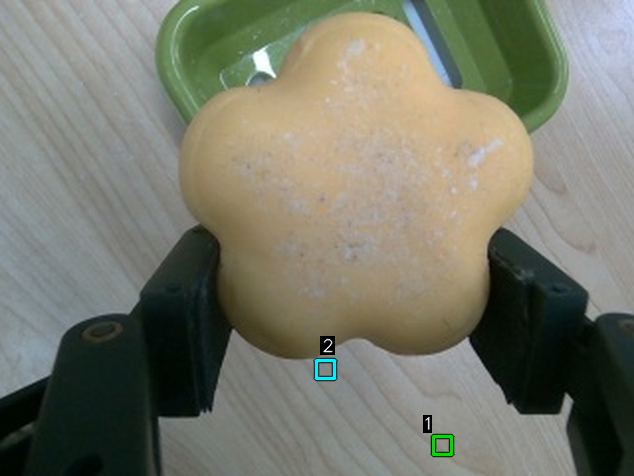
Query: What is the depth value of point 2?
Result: 18.4 cm.
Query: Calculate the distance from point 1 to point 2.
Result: 6.7 cm.
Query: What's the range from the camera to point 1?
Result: 19.6 cm.
